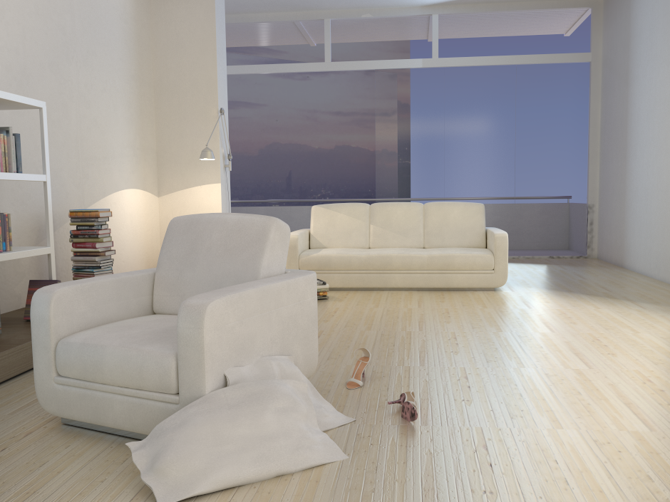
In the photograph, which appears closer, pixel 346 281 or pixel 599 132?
pixel 346 281

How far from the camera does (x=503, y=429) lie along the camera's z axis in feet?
8.18

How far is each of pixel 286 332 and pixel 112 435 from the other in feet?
2.62

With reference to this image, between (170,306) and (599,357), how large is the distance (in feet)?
7.76

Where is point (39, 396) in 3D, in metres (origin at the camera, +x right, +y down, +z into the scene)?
(-1.24, 0.61, 2.66)

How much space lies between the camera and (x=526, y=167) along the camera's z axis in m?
8.96

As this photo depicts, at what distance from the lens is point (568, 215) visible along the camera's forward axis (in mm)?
8944

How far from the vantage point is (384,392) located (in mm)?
2992

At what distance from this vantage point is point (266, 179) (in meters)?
14.2

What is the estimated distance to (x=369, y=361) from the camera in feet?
10.6

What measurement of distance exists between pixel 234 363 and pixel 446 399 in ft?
3.43

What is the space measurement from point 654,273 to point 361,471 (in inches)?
225

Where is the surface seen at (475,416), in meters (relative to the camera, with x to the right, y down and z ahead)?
(0.59, 0.70, 2.65)

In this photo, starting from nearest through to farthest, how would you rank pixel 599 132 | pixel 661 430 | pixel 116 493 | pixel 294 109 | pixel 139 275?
pixel 116 493 → pixel 661 430 → pixel 139 275 → pixel 599 132 → pixel 294 109

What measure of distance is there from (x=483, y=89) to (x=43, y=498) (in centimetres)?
818

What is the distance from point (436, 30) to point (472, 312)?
5.34 m

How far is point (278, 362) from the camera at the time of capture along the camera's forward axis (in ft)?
8.48

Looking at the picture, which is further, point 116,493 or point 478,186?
point 478,186

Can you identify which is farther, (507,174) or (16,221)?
(507,174)

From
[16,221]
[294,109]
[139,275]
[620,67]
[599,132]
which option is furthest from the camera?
[294,109]

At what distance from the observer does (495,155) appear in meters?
9.00

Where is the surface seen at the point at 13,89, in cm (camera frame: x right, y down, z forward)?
(-226, -114, 449)

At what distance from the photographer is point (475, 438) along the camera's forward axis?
2410mm
